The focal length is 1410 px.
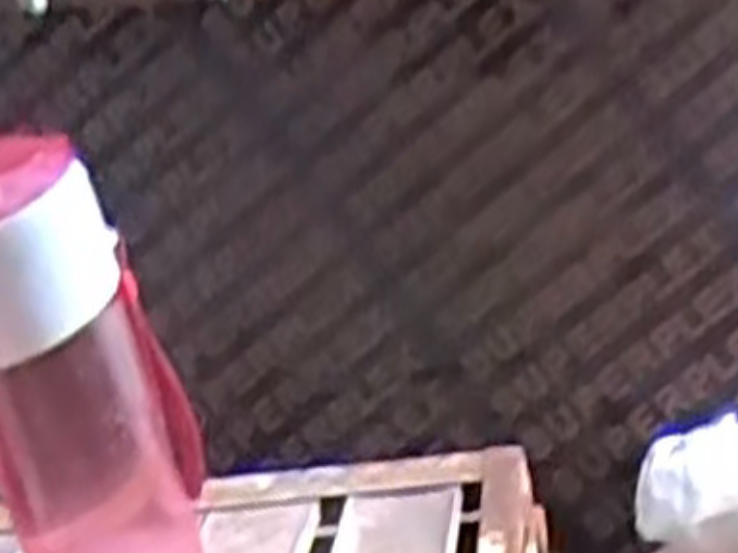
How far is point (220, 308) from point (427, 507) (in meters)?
0.713

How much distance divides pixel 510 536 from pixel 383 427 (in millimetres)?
722

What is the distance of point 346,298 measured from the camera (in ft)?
4.407

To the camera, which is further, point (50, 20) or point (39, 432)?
point (50, 20)

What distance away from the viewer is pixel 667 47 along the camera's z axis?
1.315 meters

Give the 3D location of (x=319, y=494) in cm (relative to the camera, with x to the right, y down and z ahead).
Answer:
(-2.5, 11.5, 75.1)

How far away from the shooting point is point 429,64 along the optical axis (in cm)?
130.3

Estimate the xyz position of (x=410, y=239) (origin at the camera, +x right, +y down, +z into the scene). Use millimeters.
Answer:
(41, -35, 1359)

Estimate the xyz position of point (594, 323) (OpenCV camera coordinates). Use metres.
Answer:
(0.209, 0.043, 1.302)

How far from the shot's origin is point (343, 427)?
4.572 feet

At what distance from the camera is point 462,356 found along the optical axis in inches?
52.96

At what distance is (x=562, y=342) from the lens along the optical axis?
1318 millimetres

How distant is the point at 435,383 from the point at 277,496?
23.90 inches

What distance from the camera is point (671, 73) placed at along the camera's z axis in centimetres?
130.8

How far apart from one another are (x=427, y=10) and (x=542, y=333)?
30.9 centimetres

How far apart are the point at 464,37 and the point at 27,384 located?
0.772 meters

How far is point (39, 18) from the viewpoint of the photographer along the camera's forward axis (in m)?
1.461

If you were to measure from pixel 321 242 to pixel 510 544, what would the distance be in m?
0.668

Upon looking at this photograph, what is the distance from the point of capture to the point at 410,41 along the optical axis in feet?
4.261
